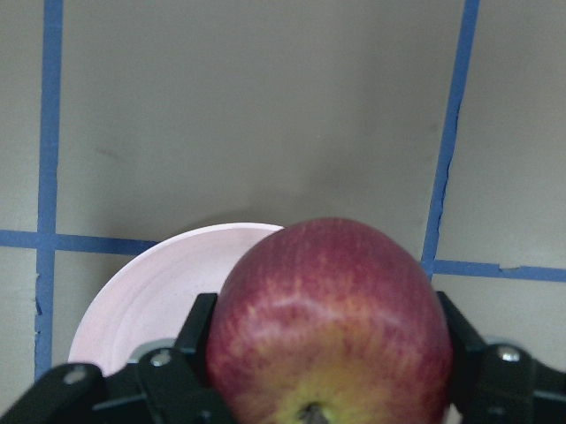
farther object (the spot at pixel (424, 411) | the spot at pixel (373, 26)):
The spot at pixel (373, 26).
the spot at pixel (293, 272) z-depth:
11.0 cm.
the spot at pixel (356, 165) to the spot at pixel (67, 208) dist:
17.6 cm.
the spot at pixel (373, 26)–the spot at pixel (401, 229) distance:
12.9 cm.
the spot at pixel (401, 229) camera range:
27.4 cm.
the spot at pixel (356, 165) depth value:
26.3 cm.
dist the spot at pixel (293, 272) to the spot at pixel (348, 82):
17.6 cm.
